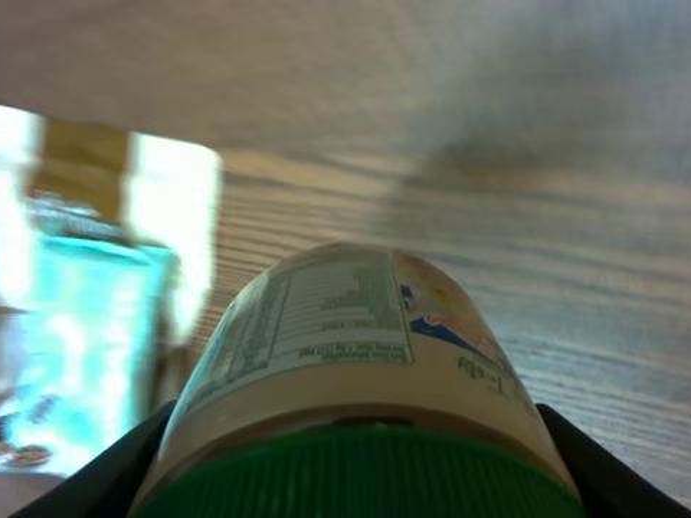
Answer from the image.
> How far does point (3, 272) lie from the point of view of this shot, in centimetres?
It's about 27cm away.
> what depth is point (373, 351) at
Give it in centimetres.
7cm, roughly.
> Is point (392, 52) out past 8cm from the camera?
Yes.
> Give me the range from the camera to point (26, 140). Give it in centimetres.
Close to 26cm.
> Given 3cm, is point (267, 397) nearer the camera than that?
No.
